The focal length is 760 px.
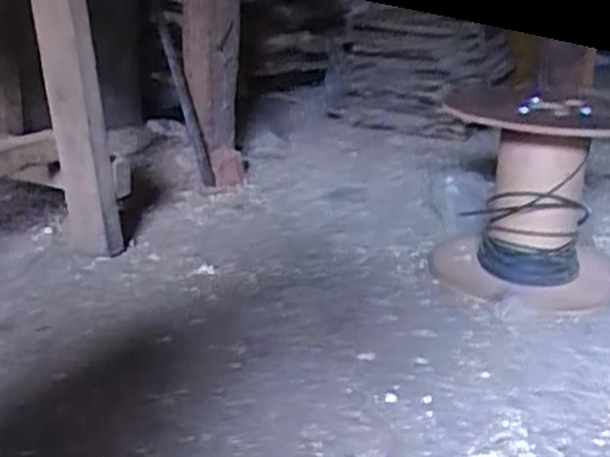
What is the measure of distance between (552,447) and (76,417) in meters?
0.473

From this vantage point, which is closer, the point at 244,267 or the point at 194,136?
the point at 244,267

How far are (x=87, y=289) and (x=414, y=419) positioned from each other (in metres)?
0.473

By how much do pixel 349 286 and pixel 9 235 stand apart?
0.571 m

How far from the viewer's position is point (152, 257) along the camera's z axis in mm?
1128

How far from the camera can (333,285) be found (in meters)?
1.054

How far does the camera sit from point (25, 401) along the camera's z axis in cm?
78.8

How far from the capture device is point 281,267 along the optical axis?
110.6 cm

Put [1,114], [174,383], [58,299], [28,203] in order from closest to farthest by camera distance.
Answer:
[174,383] → [58,299] → [28,203] → [1,114]

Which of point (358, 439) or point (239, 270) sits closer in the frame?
point (358, 439)

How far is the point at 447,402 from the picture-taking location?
2.659ft

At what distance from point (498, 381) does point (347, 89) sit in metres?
1.039

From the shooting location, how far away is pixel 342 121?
1.876 meters

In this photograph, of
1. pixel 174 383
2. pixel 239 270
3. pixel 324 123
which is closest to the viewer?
pixel 174 383

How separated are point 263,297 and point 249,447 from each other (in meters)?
0.309

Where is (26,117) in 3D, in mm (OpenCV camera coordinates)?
(-486, -194, 1345)

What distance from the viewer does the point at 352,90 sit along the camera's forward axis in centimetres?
175.1

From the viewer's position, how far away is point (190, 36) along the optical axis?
1.519m

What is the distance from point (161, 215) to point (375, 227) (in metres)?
0.372

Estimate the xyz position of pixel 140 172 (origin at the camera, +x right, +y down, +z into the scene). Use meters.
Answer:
(-0.304, -0.103, 1.417)

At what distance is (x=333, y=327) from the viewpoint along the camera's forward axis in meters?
0.939

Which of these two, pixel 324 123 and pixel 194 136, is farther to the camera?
pixel 324 123

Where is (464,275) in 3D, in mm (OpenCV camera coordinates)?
(226, 67, 1070)
